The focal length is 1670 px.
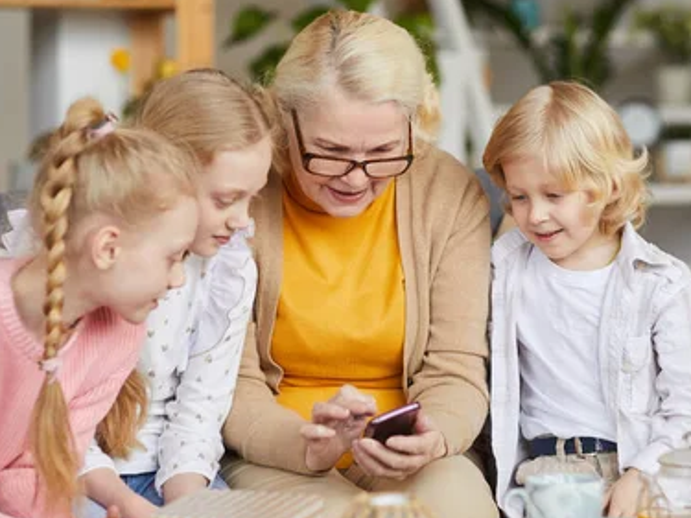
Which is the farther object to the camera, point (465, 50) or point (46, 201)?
point (465, 50)

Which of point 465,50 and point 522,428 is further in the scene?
point 465,50

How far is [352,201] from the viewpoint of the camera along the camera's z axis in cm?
253

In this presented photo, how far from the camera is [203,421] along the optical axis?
2451 mm

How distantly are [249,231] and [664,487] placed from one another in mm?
816

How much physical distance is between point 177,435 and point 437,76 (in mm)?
2930

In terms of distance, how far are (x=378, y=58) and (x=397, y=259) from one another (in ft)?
1.11

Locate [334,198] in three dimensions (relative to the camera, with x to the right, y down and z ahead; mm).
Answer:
(-17, -92, 2522)

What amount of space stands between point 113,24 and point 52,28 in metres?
0.18

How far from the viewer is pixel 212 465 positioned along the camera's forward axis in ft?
8.00

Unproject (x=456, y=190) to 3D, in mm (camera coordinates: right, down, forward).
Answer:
(177, -109, 2682)

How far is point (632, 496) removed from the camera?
2.39 m

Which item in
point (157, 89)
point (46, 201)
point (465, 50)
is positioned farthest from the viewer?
point (465, 50)

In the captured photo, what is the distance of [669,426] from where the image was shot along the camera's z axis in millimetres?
2491

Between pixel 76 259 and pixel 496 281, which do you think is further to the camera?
pixel 496 281

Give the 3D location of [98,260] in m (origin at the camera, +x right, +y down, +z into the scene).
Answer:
(-0.30, 0.00, 2.03)

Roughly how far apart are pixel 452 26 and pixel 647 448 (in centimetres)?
323

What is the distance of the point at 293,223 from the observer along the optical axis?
2630 millimetres

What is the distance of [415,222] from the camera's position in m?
2.63

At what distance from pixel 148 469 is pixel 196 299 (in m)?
0.26

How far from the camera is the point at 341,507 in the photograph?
2.32 meters

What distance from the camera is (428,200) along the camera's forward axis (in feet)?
8.70

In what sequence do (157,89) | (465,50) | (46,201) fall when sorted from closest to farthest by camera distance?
(46,201) < (157,89) < (465,50)
